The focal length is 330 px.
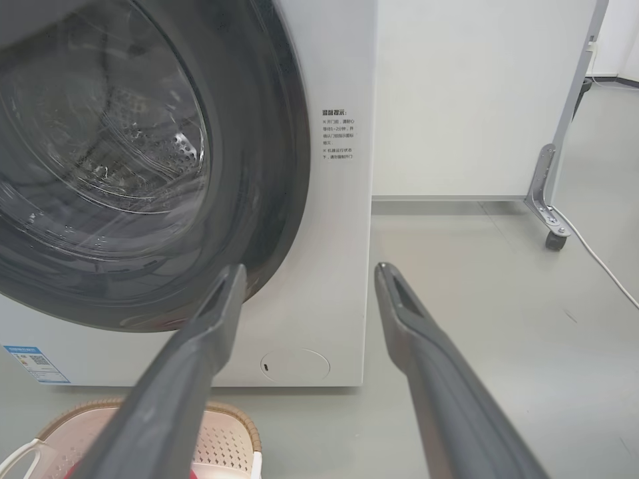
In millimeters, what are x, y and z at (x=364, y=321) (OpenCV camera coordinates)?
(66, 122, 475)

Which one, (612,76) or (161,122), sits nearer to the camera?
(161,122)

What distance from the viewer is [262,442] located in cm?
52.0

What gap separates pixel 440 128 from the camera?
92.2 cm

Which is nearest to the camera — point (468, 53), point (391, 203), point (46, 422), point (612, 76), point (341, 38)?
point (341, 38)

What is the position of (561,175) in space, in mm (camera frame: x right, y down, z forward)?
(989, -260, 1331)

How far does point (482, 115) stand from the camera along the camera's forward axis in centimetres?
89.8

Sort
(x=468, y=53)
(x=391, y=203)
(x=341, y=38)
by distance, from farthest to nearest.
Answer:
(x=391, y=203), (x=468, y=53), (x=341, y=38)

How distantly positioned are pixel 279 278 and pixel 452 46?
2.449 feet

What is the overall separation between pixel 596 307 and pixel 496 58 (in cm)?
64.2

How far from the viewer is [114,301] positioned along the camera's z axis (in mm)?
415

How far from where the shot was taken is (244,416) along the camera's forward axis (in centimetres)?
41.0

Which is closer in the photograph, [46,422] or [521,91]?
[46,422]

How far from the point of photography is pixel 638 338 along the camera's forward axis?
0.64 metres

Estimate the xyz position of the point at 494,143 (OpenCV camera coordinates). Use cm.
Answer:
(49.6, -27.1, 93.7)

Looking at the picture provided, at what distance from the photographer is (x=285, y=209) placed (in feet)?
1.05

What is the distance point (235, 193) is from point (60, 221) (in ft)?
0.84

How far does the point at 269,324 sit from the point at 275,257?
163 mm

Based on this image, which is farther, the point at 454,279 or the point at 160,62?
the point at 454,279

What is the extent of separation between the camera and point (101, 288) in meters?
0.41

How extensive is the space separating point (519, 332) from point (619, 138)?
1690 millimetres

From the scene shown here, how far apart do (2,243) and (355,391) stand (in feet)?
1.87

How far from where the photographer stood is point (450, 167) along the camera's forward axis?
0.98 meters
